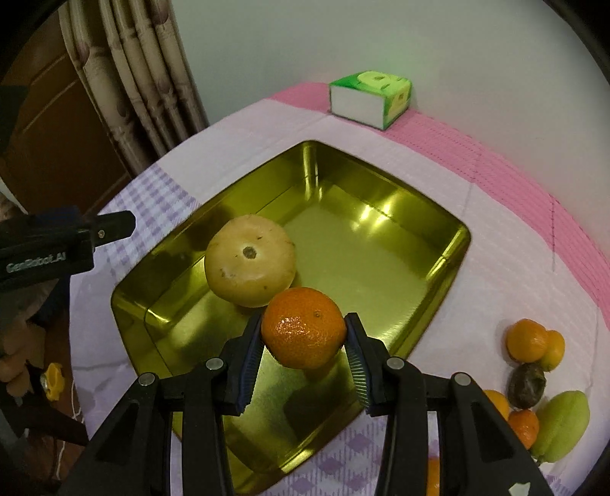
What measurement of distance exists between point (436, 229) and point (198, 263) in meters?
0.211

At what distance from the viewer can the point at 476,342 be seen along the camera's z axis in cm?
14.5

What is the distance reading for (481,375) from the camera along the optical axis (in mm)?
130

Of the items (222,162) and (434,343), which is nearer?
(434,343)

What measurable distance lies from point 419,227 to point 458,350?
11.0cm

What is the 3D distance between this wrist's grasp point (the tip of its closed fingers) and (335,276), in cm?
6.6

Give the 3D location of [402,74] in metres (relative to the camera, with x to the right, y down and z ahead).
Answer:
(0.179, -0.331, 0.296)

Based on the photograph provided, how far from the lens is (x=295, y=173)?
0.753 ft

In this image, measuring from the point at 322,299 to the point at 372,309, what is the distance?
0.079 metres

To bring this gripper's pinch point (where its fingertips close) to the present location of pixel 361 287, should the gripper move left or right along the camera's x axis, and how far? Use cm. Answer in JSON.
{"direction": "right", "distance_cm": 4.5}

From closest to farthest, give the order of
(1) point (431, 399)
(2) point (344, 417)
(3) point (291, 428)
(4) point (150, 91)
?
1. (1) point (431, 399)
2. (2) point (344, 417)
3. (3) point (291, 428)
4. (4) point (150, 91)

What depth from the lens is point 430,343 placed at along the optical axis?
0.152 meters

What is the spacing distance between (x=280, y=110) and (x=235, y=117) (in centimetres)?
8.3

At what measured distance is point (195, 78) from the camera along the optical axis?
70.6cm

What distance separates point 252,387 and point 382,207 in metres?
0.186

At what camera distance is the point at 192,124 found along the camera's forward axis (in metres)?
0.874

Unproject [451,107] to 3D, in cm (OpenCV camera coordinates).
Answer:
(25.5, -26.0, 28.0)

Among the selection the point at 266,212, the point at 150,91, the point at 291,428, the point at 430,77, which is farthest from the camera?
the point at 150,91

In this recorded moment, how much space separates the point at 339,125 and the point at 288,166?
0.161 m

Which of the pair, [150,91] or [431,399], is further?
[150,91]

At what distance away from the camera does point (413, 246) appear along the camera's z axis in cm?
19.4

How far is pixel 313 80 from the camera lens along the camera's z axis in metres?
0.434

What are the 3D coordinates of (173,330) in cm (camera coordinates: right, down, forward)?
(-11.0, 6.1, 17.1)

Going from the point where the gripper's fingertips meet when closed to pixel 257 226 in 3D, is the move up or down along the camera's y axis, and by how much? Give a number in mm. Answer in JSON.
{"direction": "up", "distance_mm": 59}

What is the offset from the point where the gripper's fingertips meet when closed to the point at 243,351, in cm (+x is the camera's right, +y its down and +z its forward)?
(-2.4, 0.0, -4.5)

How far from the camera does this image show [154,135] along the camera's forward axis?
753 millimetres

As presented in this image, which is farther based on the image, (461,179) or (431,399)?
(461,179)
